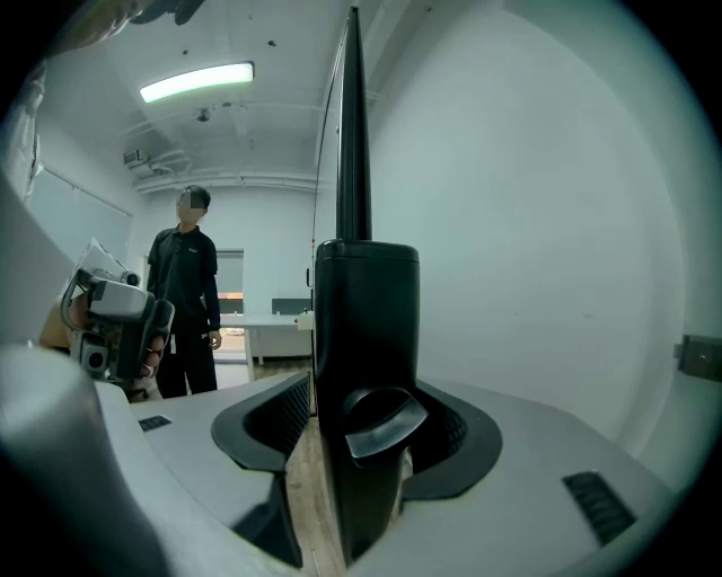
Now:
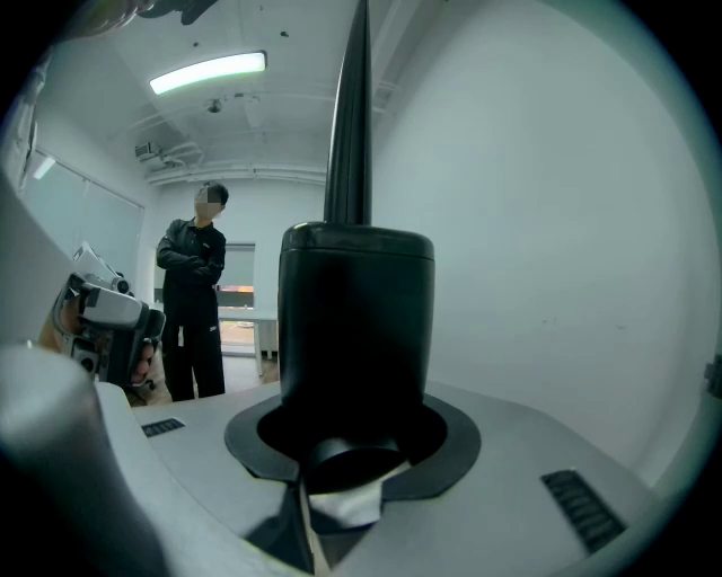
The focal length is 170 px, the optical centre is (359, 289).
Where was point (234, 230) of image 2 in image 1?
[223, 238]
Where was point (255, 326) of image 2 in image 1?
[245, 332]
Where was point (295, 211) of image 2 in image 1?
[282, 218]
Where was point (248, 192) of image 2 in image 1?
[236, 199]
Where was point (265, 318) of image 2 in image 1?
[256, 324]
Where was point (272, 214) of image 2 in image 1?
[260, 221]
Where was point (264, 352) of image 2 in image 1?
[255, 358]
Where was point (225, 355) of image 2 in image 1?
[216, 362]
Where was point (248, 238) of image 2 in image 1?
[237, 245]
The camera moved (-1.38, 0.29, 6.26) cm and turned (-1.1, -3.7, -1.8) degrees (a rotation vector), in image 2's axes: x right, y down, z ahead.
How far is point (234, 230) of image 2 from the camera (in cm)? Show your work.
Match in image 1: (223, 238)
Lens distortion: too large to triangulate
Depth by eye ≈ 223.8 cm
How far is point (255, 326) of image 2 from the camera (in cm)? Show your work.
Match in image 1: (245, 332)
Lens distortion: too large to triangulate
Depth by eye ≈ 181.1 cm
